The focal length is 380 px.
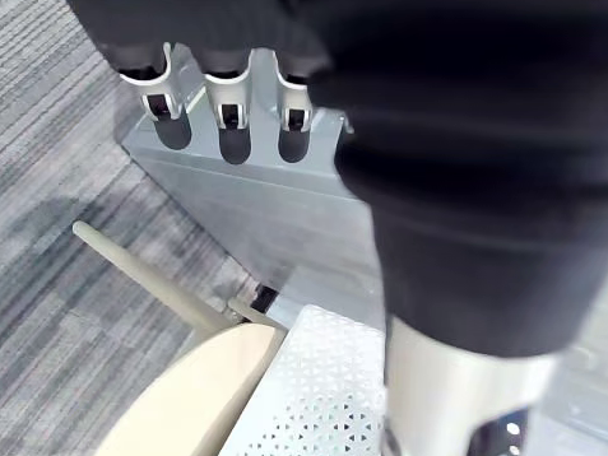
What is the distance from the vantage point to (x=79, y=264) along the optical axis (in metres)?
0.628

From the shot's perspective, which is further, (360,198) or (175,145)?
(175,145)

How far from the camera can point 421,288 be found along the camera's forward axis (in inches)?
2.51

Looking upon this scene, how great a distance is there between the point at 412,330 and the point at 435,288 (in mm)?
12

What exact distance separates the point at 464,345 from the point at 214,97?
0.394 ft

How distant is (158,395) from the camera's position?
1.004 ft

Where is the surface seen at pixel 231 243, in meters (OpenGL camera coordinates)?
(-0.151, -0.034, -0.789)

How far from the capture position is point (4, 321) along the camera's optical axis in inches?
21.97

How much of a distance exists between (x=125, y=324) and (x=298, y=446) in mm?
508

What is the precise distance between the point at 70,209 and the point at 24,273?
0.384 feet

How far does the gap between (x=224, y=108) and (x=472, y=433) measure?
13.1 centimetres

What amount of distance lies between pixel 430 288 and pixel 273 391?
346 mm

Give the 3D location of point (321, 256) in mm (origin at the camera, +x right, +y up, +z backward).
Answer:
(26, -44, -587)

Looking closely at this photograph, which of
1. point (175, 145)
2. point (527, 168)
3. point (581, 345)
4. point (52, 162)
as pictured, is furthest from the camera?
point (52, 162)

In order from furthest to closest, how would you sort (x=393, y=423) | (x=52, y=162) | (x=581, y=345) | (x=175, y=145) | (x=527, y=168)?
1. (x=52, y=162)
2. (x=581, y=345)
3. (x=175, y=145)
4. (x=393, y=423)
5. (x=527, y=168)

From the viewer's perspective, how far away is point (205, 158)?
49.5 cm

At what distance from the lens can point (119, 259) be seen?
504 millimetres

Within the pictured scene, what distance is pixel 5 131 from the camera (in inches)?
20.06

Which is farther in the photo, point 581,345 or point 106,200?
point 106,200

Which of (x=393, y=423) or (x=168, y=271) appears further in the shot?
(x=168, y=271)

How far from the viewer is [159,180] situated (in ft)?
2.208

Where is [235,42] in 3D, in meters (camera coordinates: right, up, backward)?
(-0.013, 0.035, -0.071)

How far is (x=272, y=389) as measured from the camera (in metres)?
0.374
